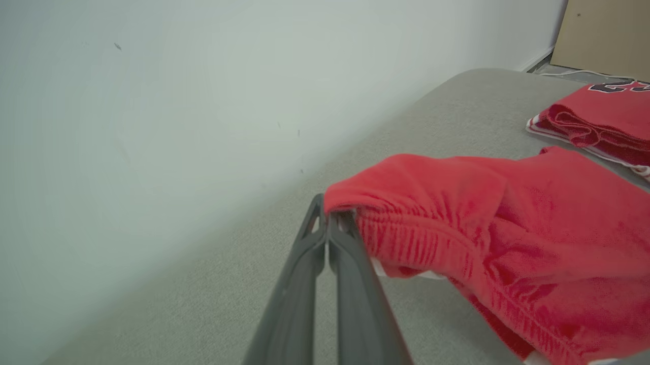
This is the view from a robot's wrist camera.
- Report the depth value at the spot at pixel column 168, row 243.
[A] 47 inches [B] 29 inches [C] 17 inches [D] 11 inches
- C
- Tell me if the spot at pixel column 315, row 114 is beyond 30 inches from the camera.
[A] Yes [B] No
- B
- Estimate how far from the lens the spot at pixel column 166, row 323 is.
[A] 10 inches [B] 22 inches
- A
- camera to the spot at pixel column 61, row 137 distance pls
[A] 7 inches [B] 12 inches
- B
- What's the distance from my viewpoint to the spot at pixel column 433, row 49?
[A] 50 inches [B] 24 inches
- B
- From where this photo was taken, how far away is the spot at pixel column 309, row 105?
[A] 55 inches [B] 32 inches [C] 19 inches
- C
